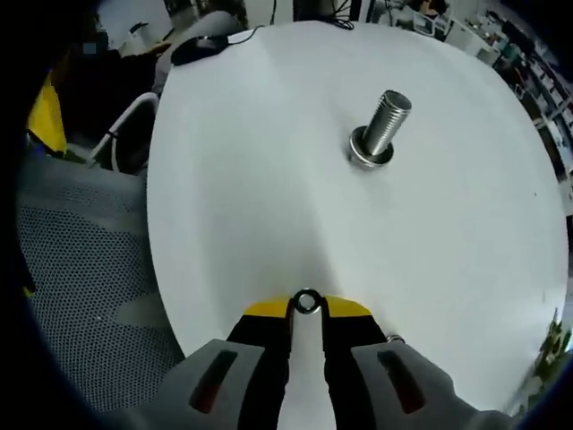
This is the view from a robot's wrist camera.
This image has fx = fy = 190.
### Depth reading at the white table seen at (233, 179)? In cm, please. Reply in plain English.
Estimated at 14.4 centimeters.

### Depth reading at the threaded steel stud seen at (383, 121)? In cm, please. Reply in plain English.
Estimated at 9.8 centimeters.

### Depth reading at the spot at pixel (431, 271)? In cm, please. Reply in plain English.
Estimated at 12.5 centimeters.

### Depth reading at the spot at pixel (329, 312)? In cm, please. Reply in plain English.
Estimated at 8.6 centimeters.

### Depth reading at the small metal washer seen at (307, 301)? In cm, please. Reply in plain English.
Estimated at 12.2 centimeters.

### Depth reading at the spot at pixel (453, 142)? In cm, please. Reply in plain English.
Estimated at 15.6 centimeters.

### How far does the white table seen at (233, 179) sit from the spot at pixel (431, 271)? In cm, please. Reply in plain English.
Somewhere around 18.2 centimeters.

